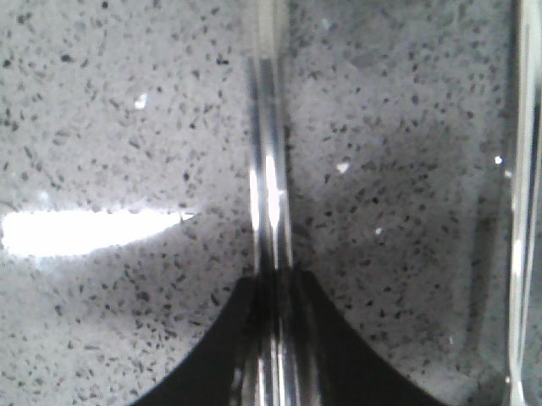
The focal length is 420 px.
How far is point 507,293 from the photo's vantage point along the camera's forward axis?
126 mm

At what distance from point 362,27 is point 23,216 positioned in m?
0.11

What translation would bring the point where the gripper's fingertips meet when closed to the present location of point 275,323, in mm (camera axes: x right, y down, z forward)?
(-1, 5, 3)

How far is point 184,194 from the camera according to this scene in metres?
0.12

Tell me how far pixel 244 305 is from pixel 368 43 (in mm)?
75

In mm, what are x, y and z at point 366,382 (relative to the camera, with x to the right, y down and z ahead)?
(15, 30, 66)

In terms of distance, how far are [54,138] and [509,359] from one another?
0.15 meters

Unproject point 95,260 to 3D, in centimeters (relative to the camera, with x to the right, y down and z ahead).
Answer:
(-4.9, 1.9, 12.0)

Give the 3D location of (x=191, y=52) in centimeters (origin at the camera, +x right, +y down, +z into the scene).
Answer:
(-2.0, -3.7, 11.1)

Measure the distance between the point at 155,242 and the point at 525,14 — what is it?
118mm

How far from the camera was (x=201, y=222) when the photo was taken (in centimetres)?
11.9

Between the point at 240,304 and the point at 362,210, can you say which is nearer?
the point at 240,304

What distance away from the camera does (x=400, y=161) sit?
11.8cm

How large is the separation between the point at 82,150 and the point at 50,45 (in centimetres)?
2.8

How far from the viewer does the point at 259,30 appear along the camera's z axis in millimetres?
110

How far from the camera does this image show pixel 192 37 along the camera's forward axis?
0.361 feet

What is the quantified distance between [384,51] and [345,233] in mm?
51

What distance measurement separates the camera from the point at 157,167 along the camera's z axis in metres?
0.12

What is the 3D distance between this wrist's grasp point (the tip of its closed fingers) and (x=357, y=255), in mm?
28

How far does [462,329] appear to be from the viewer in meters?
0.13

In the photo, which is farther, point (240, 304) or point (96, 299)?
point (96, 299)

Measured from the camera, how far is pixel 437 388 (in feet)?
0.43

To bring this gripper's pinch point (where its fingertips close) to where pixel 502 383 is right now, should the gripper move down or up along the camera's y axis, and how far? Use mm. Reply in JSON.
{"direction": "down", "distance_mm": 28}

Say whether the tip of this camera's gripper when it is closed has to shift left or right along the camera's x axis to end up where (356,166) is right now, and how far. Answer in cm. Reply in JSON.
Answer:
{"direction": "right", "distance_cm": 2.2}
